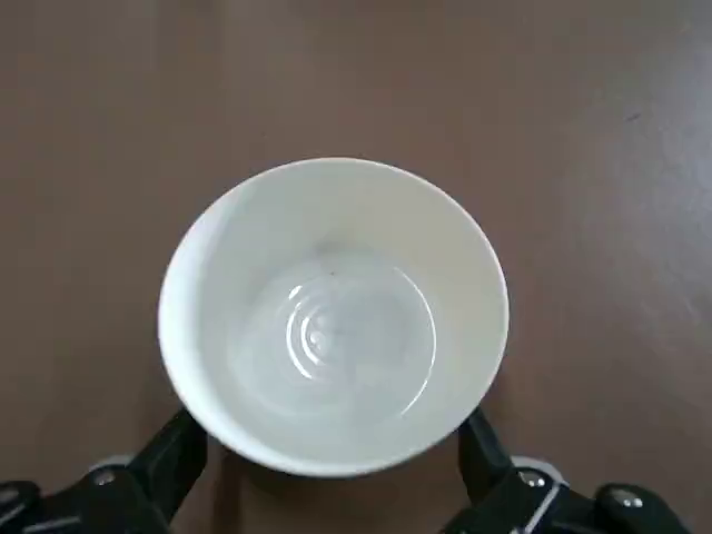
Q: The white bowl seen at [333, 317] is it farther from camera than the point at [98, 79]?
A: No.
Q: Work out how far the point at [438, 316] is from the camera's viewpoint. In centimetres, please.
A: Approx. 17.6 centimetres.
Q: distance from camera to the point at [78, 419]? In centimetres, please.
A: Approx. 17.3 centimetres.
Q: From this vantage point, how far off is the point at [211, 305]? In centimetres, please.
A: Approx. 16.2 centimetres.
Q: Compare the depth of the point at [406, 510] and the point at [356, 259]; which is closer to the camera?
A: The point at [406, 510].
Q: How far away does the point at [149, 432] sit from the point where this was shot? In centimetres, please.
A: Approx. 17.1 centimetres.
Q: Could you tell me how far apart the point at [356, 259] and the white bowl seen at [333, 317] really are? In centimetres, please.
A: Approx. 2.8 centimetres.
